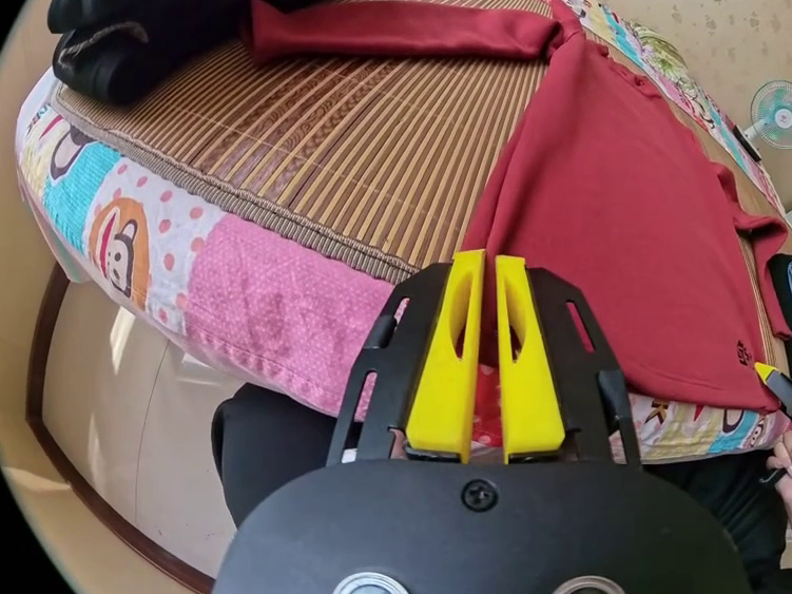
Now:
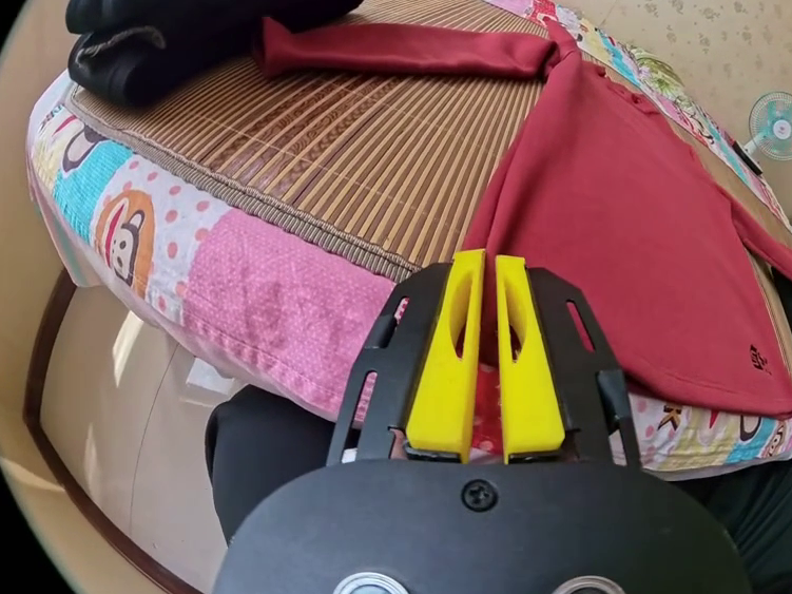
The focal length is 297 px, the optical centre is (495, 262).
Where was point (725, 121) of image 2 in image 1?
[726, 105]
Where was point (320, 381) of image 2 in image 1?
[326, 387]
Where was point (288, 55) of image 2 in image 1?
[279, 40]
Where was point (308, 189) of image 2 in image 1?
[304, 189]
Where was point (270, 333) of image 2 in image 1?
[274, 343]
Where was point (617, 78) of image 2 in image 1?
[620, 58]
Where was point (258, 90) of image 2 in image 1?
[248, 79]
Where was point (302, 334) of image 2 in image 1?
[306, 344]
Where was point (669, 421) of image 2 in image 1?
[656, 415]
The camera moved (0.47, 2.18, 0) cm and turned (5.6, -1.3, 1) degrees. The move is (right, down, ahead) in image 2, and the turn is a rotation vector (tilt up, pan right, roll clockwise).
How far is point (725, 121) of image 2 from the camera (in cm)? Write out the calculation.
Match in image 1: (726, 105)
Lens distortion: too large to triangulate
Depth ≈ 151.3 cm
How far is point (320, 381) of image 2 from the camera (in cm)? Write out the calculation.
Match in image 1: (326, 387)
Lens distortion: too large to triangulate
Depth ≈ 14.4 cm
